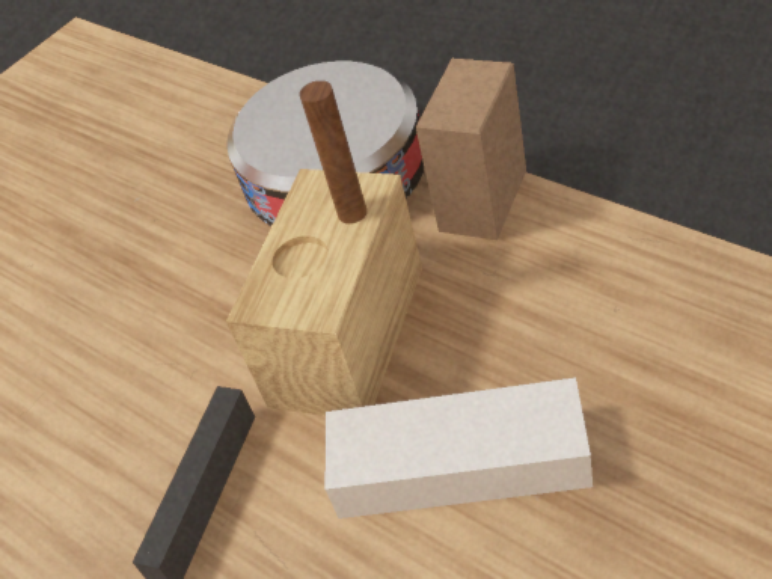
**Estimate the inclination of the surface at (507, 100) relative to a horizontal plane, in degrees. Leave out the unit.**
90

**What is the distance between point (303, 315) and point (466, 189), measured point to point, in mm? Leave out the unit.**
98

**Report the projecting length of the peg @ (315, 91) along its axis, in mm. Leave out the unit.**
56

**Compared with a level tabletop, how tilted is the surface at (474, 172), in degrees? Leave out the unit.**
90

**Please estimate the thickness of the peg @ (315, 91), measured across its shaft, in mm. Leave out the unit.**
11

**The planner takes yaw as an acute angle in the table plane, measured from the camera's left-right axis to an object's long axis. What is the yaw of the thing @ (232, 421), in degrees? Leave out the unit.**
73

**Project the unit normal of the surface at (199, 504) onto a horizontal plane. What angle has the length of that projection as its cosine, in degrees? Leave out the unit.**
0

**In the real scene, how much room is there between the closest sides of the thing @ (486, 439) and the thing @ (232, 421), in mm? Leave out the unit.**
36

